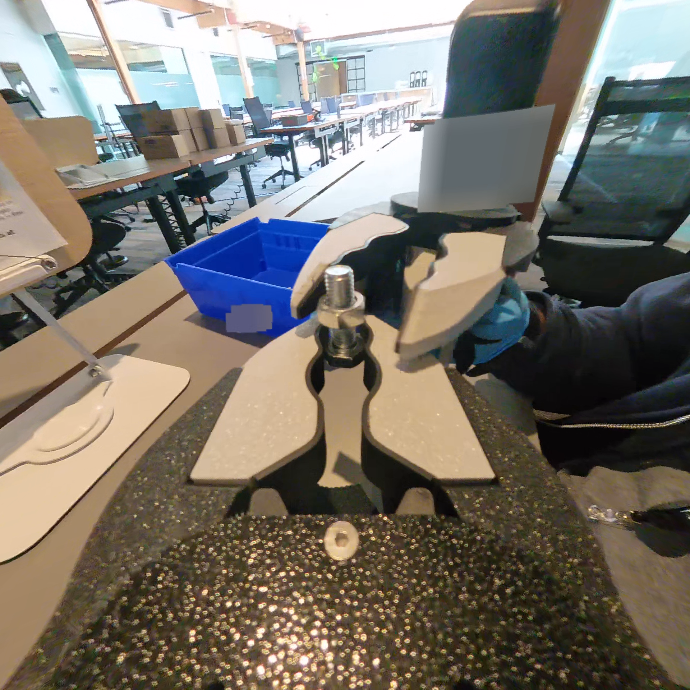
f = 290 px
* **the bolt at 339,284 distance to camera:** 96mm
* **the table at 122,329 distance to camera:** 481mm
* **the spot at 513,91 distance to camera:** 139mm
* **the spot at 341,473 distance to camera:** 275mm
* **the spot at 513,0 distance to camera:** 121mm
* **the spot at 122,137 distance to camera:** 3974mm
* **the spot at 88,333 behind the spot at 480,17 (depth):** 353mm
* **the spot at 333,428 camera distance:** 314mm
